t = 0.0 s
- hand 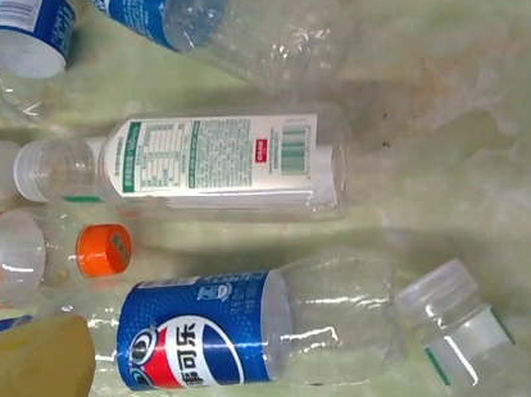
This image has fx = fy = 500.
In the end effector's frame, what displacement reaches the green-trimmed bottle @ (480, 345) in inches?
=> right: 3.1, down: 4.3, forward: 3.8
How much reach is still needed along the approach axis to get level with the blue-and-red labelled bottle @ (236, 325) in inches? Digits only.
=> 4.4
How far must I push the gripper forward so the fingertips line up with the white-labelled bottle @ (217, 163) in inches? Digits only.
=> 6.2
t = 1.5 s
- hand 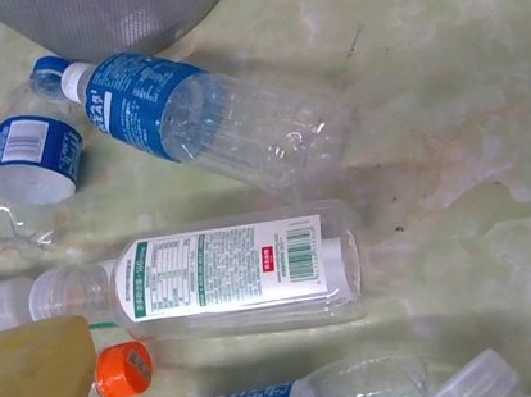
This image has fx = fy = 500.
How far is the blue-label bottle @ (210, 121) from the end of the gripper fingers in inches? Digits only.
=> 8.4
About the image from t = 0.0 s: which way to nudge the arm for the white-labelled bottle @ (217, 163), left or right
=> left
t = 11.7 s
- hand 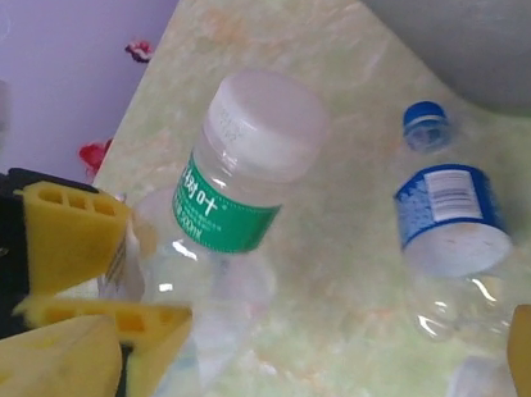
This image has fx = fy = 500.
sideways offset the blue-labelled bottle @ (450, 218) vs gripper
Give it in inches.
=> right: 3.0
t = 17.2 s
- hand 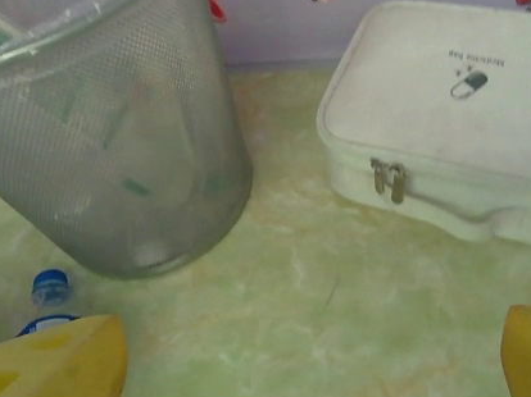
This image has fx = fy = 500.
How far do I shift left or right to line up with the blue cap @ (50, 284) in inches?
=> left: 9.3
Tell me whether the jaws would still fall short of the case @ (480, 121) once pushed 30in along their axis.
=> no
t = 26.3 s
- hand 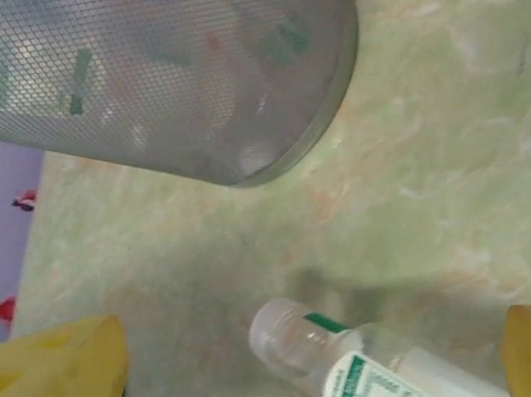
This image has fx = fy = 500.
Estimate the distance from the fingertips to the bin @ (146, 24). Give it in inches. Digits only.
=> 8.7
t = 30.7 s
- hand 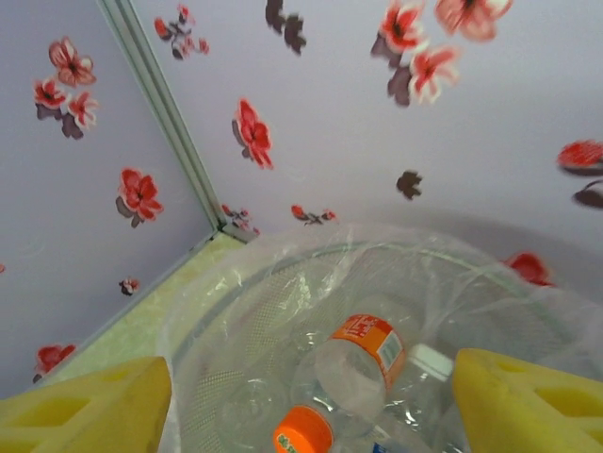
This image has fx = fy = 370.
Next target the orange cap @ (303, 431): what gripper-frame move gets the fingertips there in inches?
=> left: 0.1, down: 4.4, forward: 2.5
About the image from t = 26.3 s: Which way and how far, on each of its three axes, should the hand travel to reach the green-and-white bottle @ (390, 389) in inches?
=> right: 1.4, down: 4.7, forward: 3.3
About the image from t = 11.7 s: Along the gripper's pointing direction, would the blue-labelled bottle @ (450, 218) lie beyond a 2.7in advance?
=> yes
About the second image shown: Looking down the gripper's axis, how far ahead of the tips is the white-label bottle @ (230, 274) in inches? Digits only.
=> 5.1
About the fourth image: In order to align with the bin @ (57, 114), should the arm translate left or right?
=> left
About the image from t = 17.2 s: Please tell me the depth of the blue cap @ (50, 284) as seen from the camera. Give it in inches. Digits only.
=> 18.1
